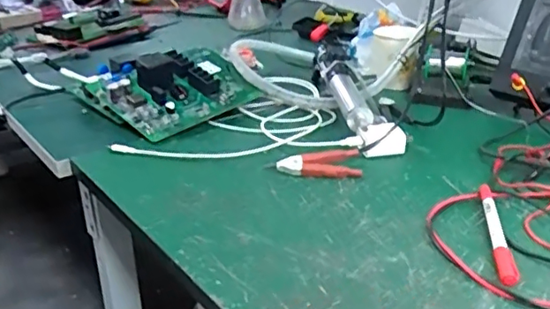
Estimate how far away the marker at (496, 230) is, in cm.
51.4
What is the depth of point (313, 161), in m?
0.621
